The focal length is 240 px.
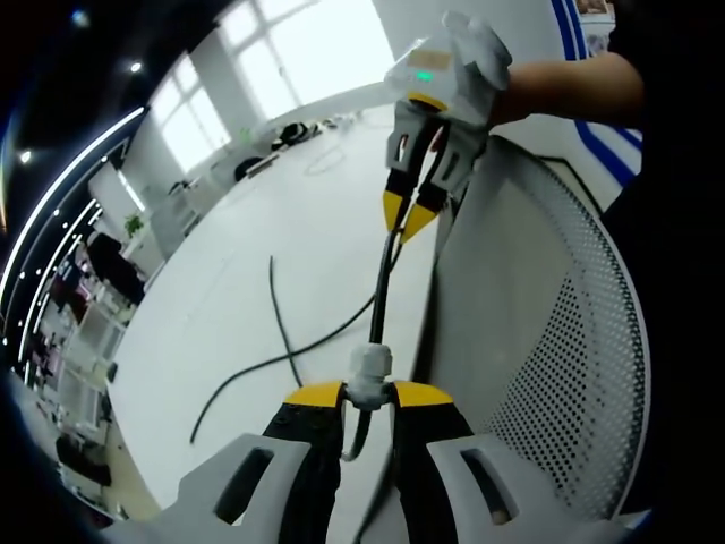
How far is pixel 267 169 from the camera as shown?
1176mm

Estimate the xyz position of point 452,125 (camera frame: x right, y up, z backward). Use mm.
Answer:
(69, 120, -157)

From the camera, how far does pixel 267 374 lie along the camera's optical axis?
345 millimetres

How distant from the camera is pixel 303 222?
2.029 feet

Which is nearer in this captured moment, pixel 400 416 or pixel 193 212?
pixel 400 416

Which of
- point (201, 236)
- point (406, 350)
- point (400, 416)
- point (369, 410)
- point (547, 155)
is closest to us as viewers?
point (400, 416)

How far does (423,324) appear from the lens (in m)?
0.326

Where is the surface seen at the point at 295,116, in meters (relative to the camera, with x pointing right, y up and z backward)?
(-0.771, 1.707, -2.102)

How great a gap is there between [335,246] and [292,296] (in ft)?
0.461

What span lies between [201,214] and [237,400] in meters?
3.172

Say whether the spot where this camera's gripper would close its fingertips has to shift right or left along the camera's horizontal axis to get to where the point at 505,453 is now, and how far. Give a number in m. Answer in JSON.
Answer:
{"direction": "right", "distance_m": 0.036}

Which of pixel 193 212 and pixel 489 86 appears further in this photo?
pixel 193 212

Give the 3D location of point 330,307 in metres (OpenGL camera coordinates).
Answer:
(-0.061, -0.057, -0.400)

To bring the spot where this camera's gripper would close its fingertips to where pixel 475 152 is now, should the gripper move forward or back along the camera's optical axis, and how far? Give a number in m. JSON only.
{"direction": "forward", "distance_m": 0.043}

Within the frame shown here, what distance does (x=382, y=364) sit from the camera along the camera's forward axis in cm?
10.9

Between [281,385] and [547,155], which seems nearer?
[281,385]

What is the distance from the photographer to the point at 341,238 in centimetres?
51.7

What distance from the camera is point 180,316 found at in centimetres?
53.8

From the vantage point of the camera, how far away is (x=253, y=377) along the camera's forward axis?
0.348m

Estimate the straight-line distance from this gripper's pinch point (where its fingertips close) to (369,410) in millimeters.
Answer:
15

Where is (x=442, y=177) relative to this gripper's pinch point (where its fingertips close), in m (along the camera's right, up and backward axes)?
(0.060, 0.139, -0.066)

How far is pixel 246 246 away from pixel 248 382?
16.92 inches

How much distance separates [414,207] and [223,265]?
627 mm

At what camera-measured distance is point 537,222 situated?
0.144 meters

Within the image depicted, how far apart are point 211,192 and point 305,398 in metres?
3.583

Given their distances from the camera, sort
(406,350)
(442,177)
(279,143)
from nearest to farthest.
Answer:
(442,177)
(406,350)
(279,143)

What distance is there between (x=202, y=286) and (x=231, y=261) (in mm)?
125
